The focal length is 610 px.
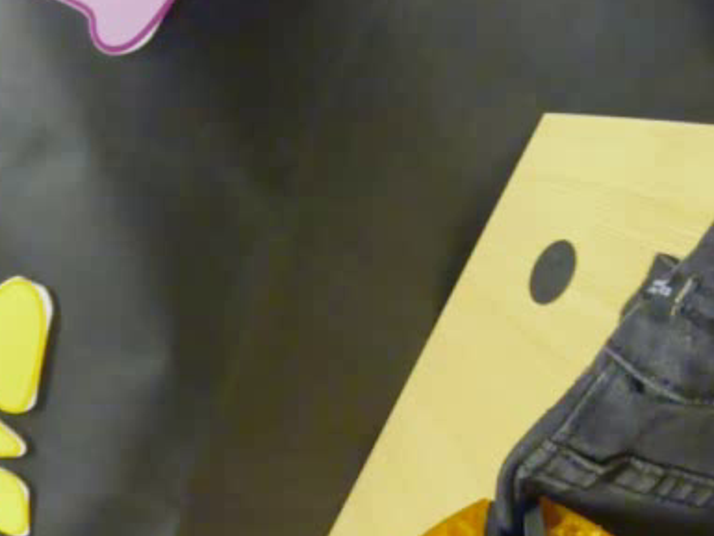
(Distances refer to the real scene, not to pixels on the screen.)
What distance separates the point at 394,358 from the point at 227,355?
7.11 inches

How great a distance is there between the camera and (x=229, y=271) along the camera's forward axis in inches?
20.67

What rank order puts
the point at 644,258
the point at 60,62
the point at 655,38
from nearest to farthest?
the point at 644,258
the point at 60,62
the point at 655,38

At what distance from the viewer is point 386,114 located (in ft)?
1.757

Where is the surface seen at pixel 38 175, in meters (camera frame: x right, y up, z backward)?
(-0.281, 0.085, -0.455)

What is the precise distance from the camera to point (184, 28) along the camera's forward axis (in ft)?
1.475

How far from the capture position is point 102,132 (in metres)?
0.456

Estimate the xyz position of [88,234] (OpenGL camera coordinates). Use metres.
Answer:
(-0.236, 0.030, -0.479)

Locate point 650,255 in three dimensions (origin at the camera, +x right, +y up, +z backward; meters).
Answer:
(0.189, 0.009, -0.352)

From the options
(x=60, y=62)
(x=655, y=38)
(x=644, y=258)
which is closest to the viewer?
(x=644, y=258)

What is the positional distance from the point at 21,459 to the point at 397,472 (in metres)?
0.411

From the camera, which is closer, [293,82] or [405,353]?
[293,82]

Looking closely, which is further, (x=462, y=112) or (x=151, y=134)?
(x=462, y=112)

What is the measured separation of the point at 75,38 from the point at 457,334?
1.557 feet

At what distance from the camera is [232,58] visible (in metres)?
0.471

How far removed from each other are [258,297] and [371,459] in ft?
0.886

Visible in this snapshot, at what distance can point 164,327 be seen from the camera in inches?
20.45

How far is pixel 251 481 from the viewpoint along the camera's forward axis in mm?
609

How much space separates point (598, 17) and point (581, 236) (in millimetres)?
274

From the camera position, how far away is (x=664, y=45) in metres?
0.510

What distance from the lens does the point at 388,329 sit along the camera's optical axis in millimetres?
611

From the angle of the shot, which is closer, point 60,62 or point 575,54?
point 60,62

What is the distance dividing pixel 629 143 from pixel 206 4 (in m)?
0.377
